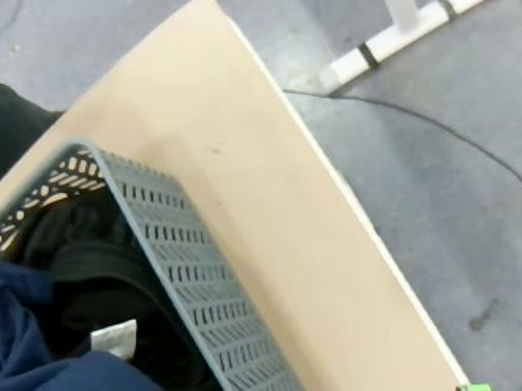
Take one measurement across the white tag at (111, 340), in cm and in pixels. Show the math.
Physical span ≈ 2.9 cm
Opposite edges: (90, 340), (135, 340)
Span in pixels = 135 - 90 = 45 px
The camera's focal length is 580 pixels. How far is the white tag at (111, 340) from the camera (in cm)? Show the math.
Distance = focal length × physical span / span in pixels = 580 × 2.9 / 45 = 37.4 cm
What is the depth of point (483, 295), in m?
1.26
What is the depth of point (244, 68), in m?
0.47
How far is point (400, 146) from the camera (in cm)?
130.2
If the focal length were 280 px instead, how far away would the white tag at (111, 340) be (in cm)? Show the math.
Distance = focal length × physical span / span in pixels = 280 × 2.9 / 45 = 18.0 cm
